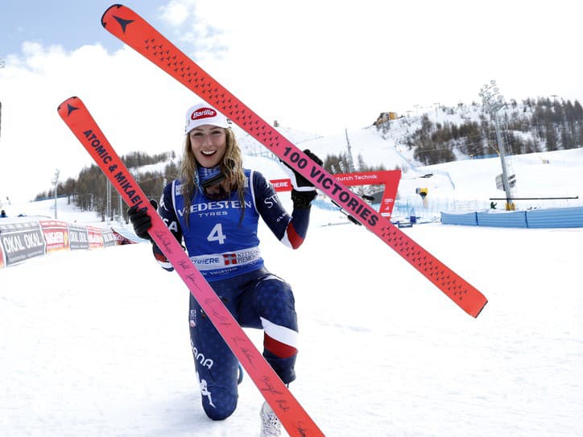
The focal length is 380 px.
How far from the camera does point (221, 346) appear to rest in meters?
2.10

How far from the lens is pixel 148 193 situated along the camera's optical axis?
64151mm

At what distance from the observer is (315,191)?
7.31 feet

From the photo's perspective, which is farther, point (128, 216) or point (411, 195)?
point (411, 195)

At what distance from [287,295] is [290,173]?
740 millimetres

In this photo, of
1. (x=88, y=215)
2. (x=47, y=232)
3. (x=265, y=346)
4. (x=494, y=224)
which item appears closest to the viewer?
(x=265, y=346)

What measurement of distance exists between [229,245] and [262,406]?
883 mm

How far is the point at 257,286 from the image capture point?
2119mm

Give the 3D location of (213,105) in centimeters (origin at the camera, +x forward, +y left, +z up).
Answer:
(248, 51, 74)

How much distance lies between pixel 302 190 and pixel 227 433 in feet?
4.31

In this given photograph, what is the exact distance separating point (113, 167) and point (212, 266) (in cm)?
85

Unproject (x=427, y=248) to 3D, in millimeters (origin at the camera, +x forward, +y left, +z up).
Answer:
(9576, -3386, -739)

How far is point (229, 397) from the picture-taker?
2.00 m

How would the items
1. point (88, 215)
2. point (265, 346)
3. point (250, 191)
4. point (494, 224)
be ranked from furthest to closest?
1. point (88, 215)
2. point (494, 224)
3. point (250, 191)
4. point (265, 346)

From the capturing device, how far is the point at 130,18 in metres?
2.61

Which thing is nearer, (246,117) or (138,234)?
(138,234)

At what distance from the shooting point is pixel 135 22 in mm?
2617

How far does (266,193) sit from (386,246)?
8.15 m

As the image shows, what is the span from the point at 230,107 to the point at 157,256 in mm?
1092

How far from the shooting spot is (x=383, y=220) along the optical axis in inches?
98.9

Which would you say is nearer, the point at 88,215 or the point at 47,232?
the point at 47,232

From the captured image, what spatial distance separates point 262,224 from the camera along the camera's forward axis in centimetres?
2881

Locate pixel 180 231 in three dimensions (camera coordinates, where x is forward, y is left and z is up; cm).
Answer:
(241, 71, -8)
